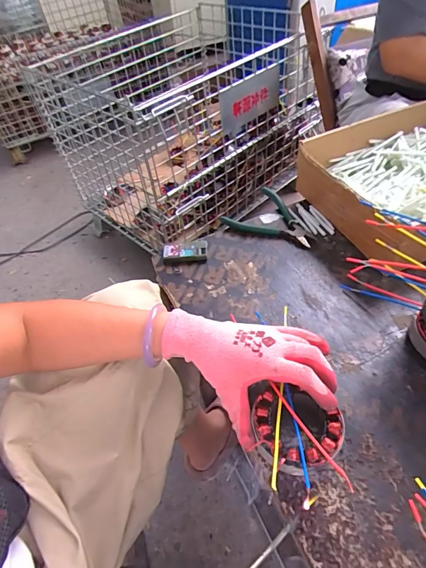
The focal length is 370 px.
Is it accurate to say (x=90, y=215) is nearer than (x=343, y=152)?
No

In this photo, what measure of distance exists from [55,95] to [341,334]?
46.73 inches

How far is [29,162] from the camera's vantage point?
78.99 inches

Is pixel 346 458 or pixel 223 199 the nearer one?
pixel 346 458

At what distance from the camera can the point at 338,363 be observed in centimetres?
42.8

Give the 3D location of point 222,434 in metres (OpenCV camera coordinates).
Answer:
(0.020, 0.297, 0.723)

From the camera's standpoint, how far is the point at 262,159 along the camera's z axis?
125.3 centimetres

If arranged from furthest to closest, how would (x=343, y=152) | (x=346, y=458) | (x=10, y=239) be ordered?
(x=10, y=239) → (x=343, y=152) → (x=346, y=458)

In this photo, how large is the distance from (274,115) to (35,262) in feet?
3.461

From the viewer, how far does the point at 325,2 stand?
1671 mm

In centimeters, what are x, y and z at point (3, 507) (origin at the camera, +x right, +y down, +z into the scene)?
(-20.3, 21.7, 35.7)

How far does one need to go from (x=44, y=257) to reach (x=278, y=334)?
4.359 feet

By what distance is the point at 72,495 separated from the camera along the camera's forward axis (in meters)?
0.410

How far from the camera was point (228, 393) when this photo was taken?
1.184ft

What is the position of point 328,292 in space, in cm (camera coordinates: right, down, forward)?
(15.6, 1.2, 49.9)

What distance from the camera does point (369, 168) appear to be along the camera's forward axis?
1.963ft

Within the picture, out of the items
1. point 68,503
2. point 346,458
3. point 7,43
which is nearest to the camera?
point 346,458

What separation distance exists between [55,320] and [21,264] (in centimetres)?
124.5

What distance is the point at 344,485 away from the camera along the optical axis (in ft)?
1.137

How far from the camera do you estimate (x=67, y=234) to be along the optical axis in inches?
61.17

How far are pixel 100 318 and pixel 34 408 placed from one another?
0.133 metres

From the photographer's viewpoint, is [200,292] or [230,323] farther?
[200,292]

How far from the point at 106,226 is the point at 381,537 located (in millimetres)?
1412
